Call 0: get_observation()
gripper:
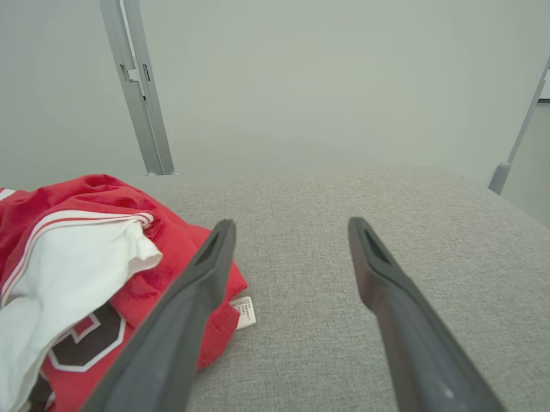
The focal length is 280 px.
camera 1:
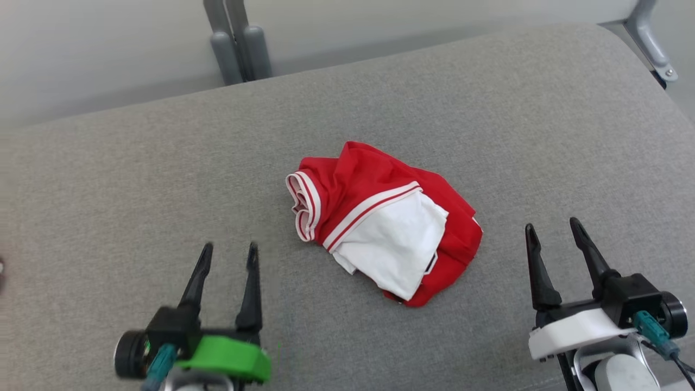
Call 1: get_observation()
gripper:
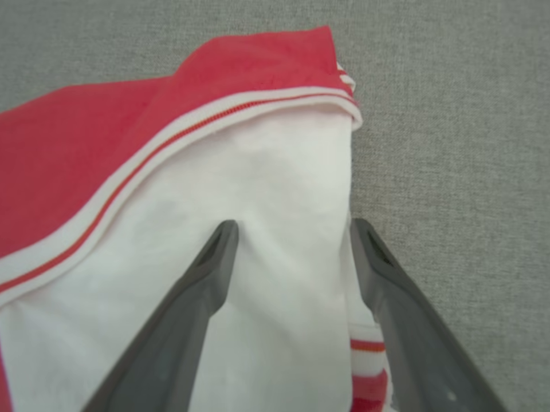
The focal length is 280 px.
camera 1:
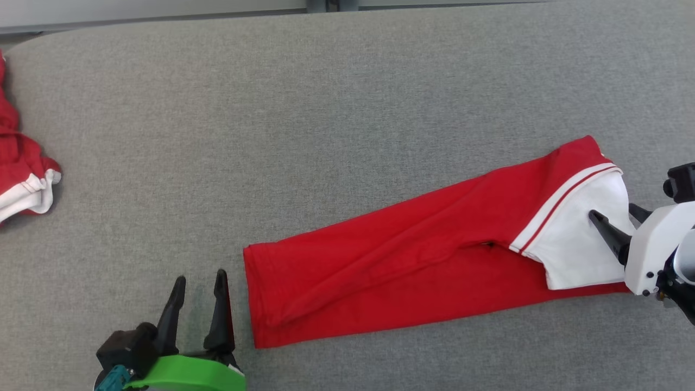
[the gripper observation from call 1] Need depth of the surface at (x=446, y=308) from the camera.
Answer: The surface at (x=446, y=308) sits about 0.115 m away.
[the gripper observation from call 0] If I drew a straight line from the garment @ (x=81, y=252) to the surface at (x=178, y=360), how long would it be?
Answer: roughly 0.153 m
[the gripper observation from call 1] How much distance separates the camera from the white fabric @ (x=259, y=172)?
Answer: Estimated at 0.112 m.
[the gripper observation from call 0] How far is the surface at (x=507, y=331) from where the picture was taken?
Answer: Approximately 0.206 m.
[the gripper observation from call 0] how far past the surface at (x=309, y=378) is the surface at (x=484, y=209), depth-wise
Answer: It's 0.172 m deeper.
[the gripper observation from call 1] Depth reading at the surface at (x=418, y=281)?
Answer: About 0.118 m.
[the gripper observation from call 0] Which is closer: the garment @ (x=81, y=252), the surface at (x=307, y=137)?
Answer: Closer: the garment @ (x=81, y=252)
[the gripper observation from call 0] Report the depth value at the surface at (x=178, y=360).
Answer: Somewhere near 0.062 m.
